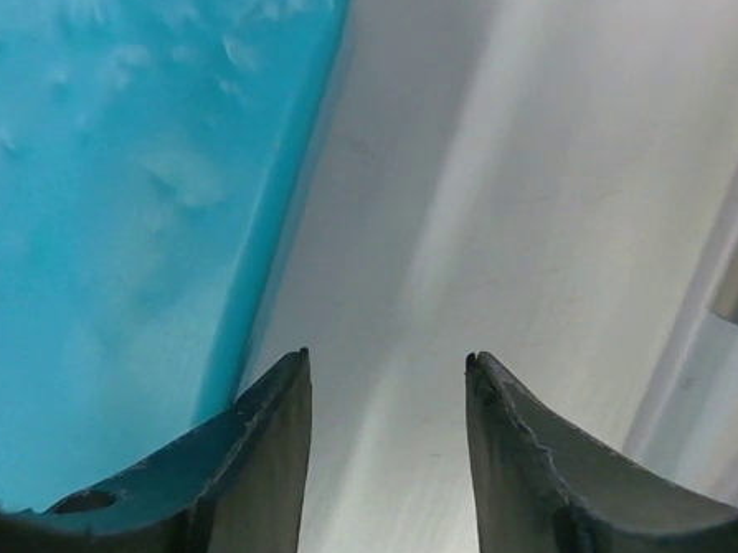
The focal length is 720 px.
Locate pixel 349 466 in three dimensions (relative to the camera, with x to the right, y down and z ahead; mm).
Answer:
(-5, 52, 194)

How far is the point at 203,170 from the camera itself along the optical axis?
0.530ft

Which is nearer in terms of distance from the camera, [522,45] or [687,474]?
[522,45]

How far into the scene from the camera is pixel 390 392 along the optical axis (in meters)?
0.189

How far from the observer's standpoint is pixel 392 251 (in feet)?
0.594

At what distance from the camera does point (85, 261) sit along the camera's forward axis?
0.524 feet

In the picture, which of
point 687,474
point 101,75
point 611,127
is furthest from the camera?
point 687,474

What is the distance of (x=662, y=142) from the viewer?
176 mm

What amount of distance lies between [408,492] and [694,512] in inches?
5.29

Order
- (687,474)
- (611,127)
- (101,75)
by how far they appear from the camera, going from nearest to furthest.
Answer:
(101,75) → (611,127) → (687,474)

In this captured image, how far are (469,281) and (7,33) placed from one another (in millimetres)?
118

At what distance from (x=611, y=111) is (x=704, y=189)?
0.104ft

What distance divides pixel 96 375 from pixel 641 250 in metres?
0.137

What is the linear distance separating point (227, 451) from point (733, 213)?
0.148 meters

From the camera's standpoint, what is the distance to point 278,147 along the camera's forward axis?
0.164 metres

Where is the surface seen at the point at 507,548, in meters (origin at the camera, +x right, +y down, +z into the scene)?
(0.018, 0.036, 0.092)

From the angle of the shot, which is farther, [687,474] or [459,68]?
[687,474]

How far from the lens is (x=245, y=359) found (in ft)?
0.602

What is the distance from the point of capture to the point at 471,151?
0.176 meters

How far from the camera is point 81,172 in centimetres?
15.7

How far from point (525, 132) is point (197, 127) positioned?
0.257ft

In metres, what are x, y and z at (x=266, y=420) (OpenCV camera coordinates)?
(-0.015, 0.021, 0.103)

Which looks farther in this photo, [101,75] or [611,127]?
[611,127]
